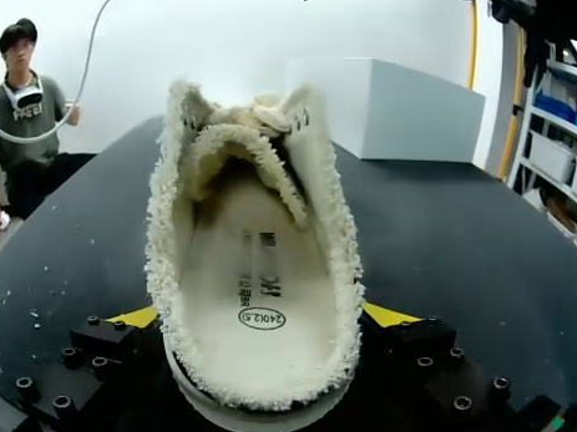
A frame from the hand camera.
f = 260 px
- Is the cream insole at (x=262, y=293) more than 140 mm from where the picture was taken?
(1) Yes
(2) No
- 2
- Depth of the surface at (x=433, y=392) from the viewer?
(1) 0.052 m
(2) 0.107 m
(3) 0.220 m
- 1
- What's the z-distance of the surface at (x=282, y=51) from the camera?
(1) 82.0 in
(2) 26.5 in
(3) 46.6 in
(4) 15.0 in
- 3
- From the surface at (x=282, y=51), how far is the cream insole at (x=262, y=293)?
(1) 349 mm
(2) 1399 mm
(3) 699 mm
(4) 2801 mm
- 2
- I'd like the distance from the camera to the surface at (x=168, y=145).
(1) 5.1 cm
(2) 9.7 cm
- 2
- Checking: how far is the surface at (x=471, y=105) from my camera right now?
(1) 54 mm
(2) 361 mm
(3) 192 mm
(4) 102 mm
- 2
